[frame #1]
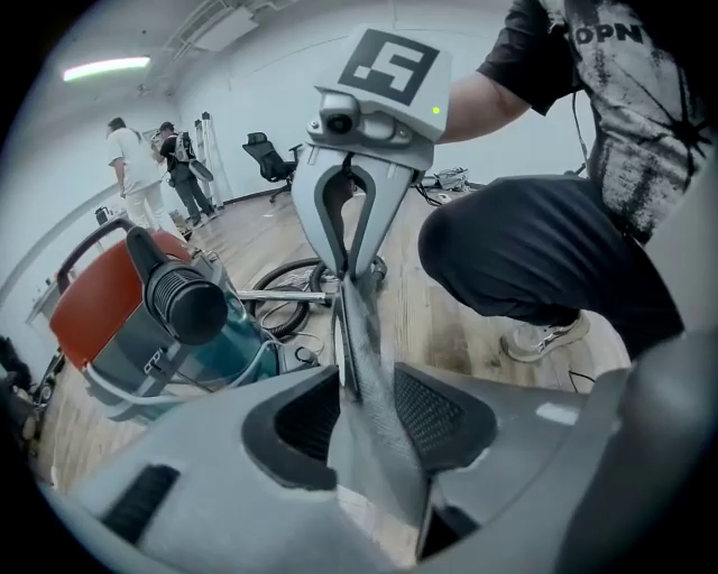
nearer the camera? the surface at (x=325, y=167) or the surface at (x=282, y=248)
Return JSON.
{"estimate": "surface at (x=325, y=167)"}
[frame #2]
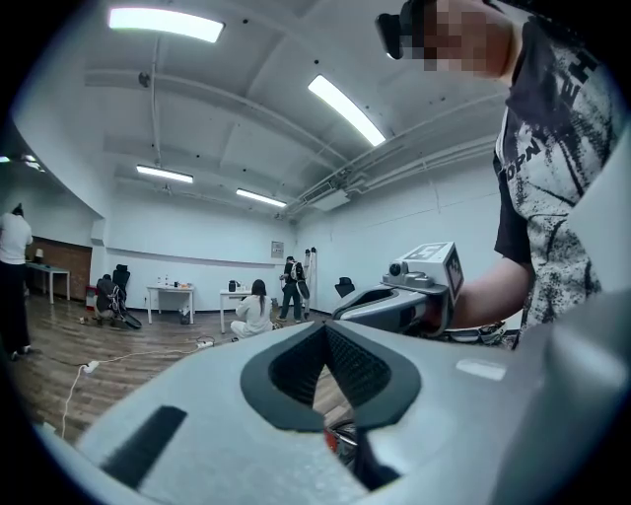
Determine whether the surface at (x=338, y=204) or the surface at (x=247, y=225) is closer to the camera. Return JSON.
{"estimate": "surface at (x=338, y=204)"}
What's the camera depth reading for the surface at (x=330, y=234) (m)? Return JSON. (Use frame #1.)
{"estimate_m": 0.141}
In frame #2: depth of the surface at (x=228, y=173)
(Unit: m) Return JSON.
{"estimate_m": 2.877}
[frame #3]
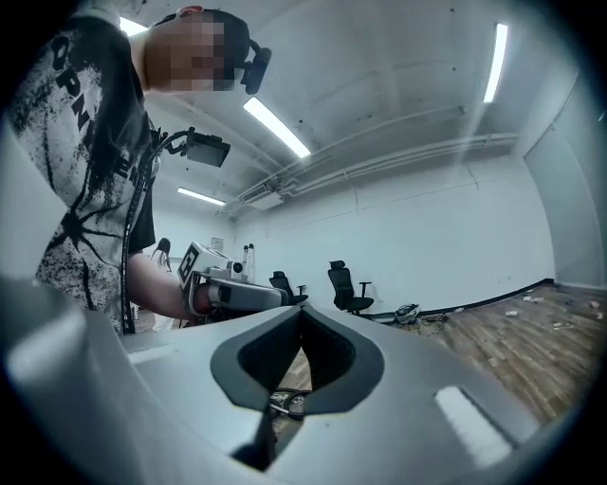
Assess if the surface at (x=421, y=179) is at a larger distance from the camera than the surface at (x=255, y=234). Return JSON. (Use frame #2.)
{"estimate": false}
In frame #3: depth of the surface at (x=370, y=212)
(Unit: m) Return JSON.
{"estimate_m": 2.658}
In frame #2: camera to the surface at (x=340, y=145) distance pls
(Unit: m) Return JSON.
{"estimate_m": 2.554}
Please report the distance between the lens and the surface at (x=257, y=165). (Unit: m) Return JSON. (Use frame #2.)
{"estimate_m": 2.922}
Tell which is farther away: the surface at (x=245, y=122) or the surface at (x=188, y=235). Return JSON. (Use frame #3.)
{"estimate": "surface at (x=188, y=235)"}
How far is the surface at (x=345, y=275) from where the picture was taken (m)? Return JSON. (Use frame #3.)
{"estimate_m": 2.573}
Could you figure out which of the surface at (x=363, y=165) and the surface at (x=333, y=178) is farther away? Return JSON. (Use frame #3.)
{"estimate": "surface at (x=333, y=178)"}
